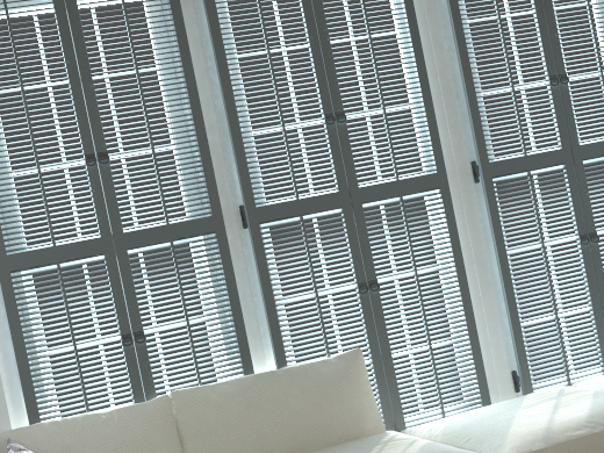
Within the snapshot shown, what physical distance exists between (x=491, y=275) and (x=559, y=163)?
551 mm

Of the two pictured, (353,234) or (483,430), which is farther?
(353,234)

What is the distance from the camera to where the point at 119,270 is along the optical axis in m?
3.75

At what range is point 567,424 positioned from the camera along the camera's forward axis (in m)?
3.56

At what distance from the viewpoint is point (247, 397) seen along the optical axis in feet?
12.3

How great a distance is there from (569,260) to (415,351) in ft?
2.61

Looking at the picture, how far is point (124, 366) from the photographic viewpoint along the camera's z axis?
146 inches

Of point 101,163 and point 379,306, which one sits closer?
point 101,163

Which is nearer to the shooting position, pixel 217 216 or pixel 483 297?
pixel 217 216

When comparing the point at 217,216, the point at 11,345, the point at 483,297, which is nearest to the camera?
the point at 11,345

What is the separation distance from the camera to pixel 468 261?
4312 millimetres

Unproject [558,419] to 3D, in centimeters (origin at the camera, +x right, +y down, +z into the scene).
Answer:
(88, 67, 363)

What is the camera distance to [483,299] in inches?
170

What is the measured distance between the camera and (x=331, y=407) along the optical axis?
3827 millimetres

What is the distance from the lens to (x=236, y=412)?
3716mm

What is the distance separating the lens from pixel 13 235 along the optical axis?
12.1 ft

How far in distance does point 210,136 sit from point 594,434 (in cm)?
173

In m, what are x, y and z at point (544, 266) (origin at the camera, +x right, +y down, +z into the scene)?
(0.99, 0.17, 4.37)

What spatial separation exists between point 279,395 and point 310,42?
4.50 ft

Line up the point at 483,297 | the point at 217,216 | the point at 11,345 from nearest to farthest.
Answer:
the point at 11,345
the point at 217,216
the point at 483,297

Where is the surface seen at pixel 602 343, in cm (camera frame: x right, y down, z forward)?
(125, 49, 444)

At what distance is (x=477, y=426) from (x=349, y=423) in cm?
46

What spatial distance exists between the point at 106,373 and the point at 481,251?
63.9 inches
